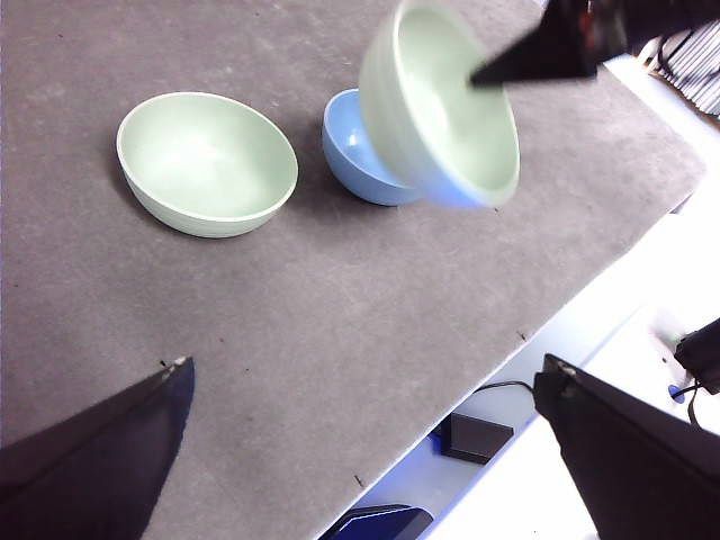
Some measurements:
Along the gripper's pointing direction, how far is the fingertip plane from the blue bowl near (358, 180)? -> ~14 inches.
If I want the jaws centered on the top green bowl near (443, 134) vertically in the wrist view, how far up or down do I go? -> Up: 1 inch.
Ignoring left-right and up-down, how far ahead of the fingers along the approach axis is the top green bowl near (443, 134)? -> ~13 inches.
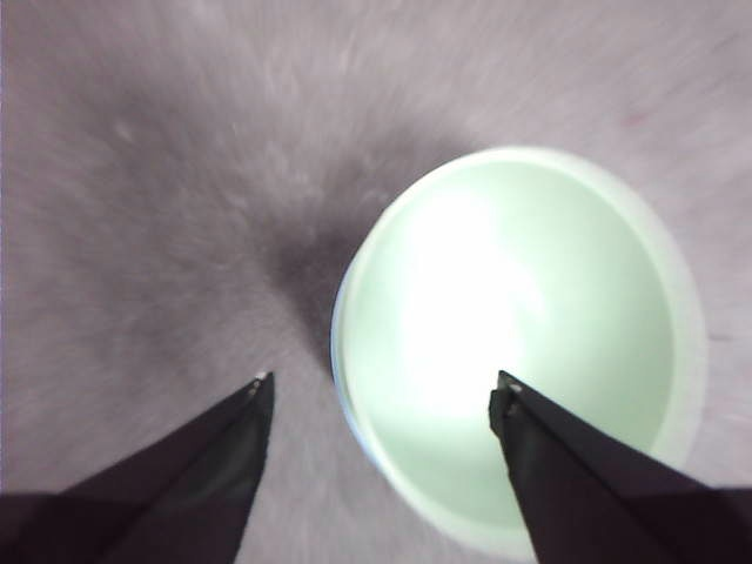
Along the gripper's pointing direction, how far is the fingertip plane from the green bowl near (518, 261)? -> ~5 inches.
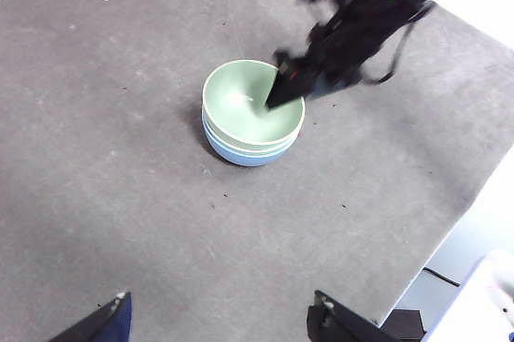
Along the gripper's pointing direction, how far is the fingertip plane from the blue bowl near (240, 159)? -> ~18 inches.
